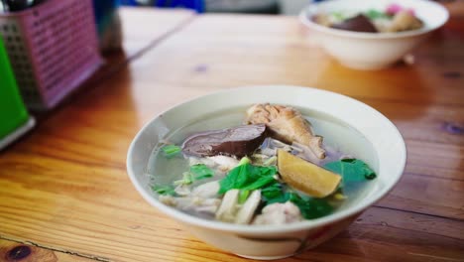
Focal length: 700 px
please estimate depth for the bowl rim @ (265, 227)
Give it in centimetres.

41.9

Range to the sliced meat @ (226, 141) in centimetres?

52.4

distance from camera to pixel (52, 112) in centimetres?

71.4

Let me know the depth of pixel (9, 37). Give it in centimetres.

68.8

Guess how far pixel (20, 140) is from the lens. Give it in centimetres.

65.9

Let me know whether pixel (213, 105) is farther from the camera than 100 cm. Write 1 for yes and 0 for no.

0

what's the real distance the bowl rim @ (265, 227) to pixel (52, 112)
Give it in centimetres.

36.8

